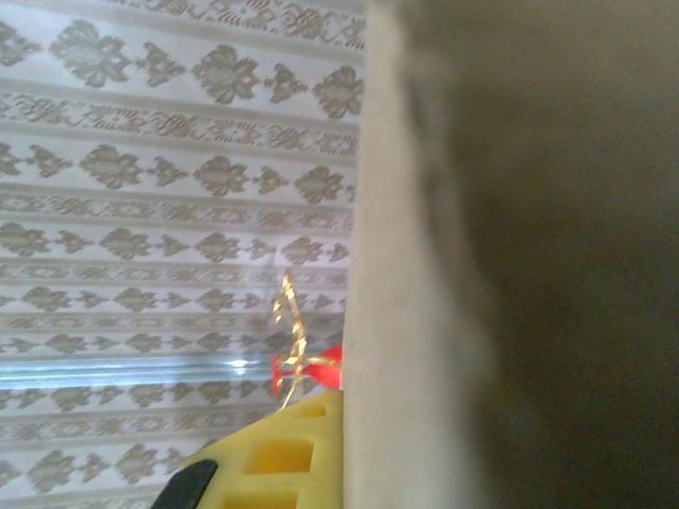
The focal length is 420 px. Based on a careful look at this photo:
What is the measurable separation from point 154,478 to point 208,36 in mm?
744

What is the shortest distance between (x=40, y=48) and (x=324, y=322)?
0.64 m

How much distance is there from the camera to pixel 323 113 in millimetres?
518

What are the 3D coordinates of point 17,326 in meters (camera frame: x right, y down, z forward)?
(-0.574, 0.127, 0.722)

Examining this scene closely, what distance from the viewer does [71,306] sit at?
2.329 feet

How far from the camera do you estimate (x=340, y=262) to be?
2.421 ft

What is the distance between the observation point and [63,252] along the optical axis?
616mm

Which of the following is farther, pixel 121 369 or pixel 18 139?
pixel 121 369

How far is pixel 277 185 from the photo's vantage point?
590mm

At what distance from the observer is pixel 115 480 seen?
28.90 inches

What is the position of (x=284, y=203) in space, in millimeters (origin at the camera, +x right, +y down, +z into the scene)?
(-86, -76, 616)

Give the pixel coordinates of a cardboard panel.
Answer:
(424,319)

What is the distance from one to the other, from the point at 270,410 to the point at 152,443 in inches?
9.16

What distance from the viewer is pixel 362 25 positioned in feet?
1.47

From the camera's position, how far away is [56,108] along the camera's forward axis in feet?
1.50

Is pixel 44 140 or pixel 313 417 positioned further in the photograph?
pixel 44 140

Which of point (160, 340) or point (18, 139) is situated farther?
point (160, 340)

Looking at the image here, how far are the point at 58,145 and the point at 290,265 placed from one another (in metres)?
0.37
